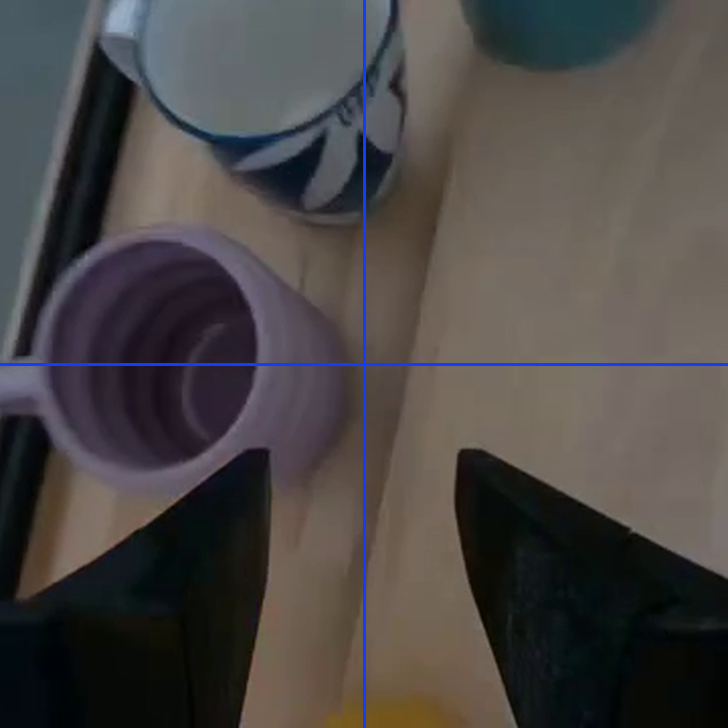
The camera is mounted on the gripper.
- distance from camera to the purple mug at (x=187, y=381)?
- Approximately 26 cm
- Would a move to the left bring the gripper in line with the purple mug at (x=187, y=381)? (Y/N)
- Y
